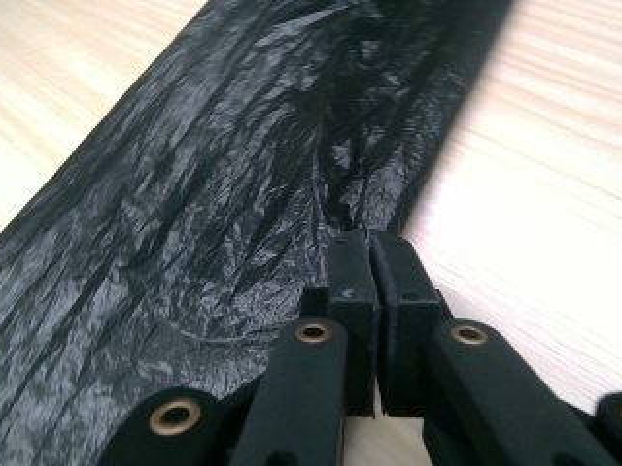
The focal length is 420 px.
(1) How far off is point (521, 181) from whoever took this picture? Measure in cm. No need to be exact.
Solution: Approx. 13 cm.
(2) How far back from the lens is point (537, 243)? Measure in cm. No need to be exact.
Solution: Approx. 12 cm.
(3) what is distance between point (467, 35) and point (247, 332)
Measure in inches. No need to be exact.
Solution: Approx. 5 in.
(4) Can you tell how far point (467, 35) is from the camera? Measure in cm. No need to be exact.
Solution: Approx. 16 cm.
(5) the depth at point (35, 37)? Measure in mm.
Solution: Approx. 206 mm.
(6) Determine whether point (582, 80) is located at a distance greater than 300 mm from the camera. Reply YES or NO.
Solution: NO.
